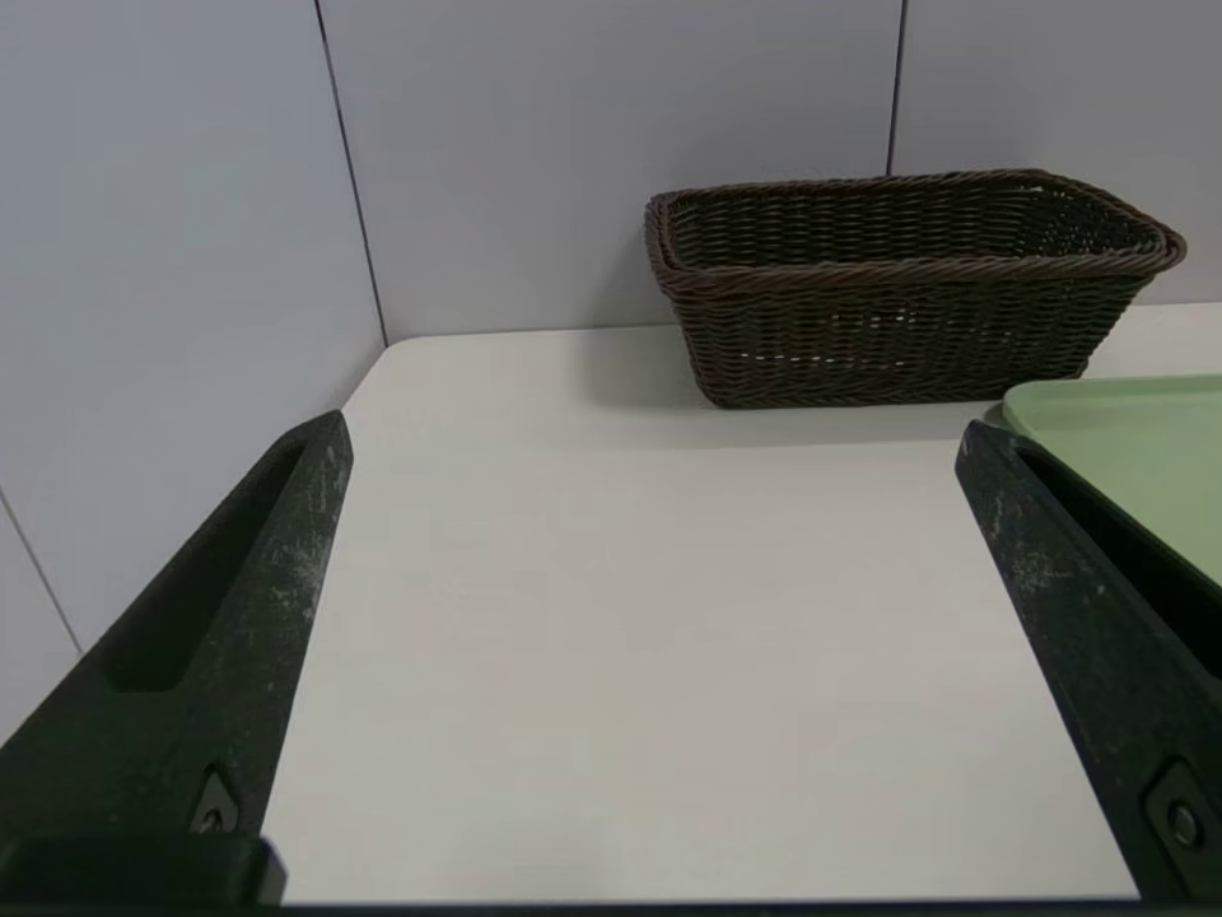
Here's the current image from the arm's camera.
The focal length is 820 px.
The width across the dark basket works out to 258 mm.
